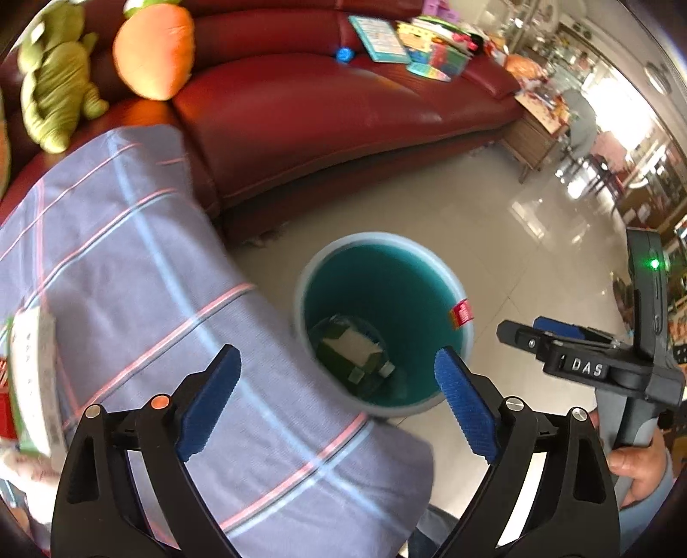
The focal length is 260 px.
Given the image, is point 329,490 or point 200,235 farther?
point 200,235

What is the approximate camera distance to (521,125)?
1.107 metres

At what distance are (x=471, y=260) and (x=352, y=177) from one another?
23.02 inches

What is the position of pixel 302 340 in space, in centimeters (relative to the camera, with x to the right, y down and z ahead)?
(-3.3, 6.1, 26.0)

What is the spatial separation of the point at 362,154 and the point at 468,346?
51.7 centimetres

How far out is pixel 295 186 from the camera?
578 mm

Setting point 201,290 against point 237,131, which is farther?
point 237,131

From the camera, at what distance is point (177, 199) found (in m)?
0.251

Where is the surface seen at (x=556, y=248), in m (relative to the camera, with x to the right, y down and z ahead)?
(1.308, -0.184, 1.151)

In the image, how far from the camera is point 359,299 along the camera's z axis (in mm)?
472

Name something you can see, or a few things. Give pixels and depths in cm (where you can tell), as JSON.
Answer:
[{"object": "blue checked cloth", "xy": [129, 257], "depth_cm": 20.1}, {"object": "red sofa", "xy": [321, 108], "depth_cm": 50.1}, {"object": "light blue bin", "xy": [385, 238], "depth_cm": 34.2}, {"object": "flat printed box", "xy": [33, 378]}, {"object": "green carton", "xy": [349, 348], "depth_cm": 40.7}]

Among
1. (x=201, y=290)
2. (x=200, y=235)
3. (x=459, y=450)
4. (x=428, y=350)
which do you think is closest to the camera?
(x=201, y=290)

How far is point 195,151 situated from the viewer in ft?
1.289

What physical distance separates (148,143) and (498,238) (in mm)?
1285

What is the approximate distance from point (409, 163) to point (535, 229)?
96.1 cm

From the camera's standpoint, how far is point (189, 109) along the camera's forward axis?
1.458 ft

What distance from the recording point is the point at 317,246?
0.822m

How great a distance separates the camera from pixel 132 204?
22.5 cm
